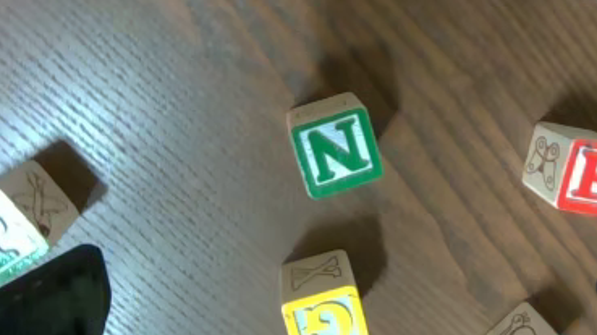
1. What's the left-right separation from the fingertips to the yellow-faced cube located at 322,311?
left 1.0 cm
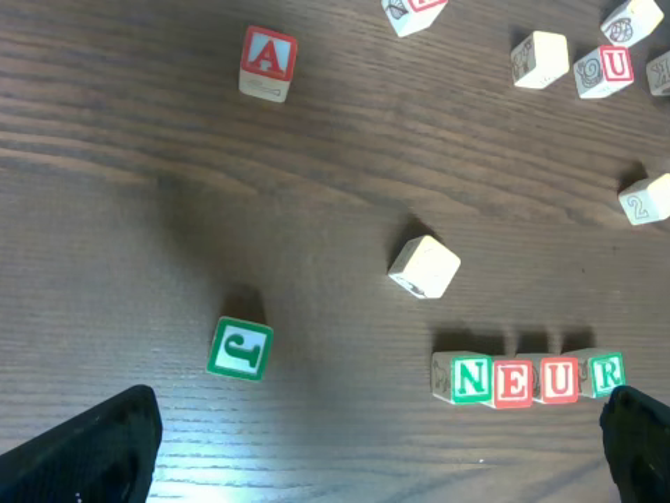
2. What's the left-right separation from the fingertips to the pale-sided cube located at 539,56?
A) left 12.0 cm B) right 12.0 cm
B)
